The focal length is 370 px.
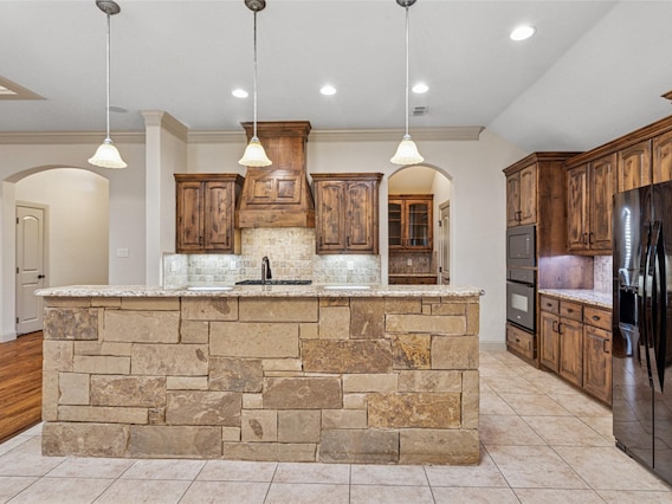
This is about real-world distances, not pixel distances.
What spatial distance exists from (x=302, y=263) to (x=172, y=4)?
10.6ft

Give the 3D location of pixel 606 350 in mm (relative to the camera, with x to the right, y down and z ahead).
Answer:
(2275, 831, 3067)

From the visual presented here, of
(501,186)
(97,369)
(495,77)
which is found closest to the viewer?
(97,369)

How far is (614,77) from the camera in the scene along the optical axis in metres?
3.05

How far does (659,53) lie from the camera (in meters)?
2.62

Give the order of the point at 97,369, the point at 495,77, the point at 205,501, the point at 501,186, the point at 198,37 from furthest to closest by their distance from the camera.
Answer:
the point at 501,186, the point at 495,77, the point at 198,37, the point at 97,369, the point at 205,501

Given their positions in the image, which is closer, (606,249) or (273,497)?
(273,497)

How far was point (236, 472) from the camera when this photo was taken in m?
2.24

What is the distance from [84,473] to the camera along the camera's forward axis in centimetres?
226

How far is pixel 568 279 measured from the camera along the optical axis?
162 inches

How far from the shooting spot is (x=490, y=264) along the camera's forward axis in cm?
503

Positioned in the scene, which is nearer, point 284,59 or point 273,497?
point 273,497

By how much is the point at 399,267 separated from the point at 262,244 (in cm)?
357

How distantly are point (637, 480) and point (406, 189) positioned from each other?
6.36 metres

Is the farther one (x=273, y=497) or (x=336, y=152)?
(x=336, y=152)

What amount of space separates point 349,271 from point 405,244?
9.59ft

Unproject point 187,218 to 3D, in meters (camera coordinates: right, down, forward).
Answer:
(-1.94, -0.44, 4.93)

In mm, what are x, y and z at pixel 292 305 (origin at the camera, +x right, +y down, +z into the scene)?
(-270, 340, 2363)

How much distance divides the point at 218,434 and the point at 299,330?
837 mm

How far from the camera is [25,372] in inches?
166

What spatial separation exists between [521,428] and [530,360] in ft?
5.70

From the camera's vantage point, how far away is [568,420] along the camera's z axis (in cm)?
290

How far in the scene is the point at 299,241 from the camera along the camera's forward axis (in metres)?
5.18
